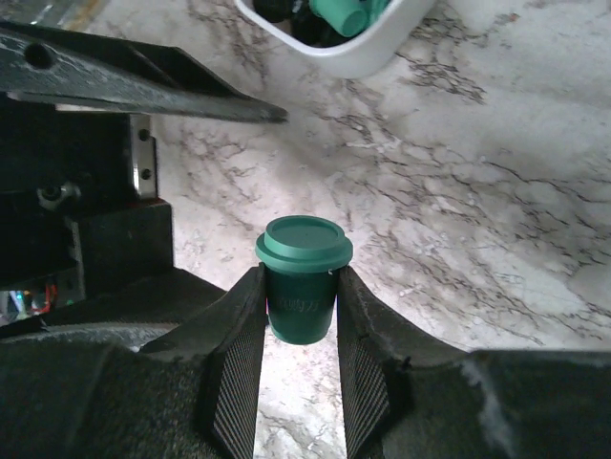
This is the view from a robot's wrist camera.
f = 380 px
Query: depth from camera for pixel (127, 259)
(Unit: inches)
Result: 7.4 inches
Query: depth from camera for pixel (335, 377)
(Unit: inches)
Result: 12.1 inches
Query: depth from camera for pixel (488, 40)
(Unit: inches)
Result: 11.5 inches
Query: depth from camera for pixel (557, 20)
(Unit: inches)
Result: 10.8 inches
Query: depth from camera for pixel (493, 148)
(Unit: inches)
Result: 11.1 inches
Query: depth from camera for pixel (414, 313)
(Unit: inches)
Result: 11.4 inches
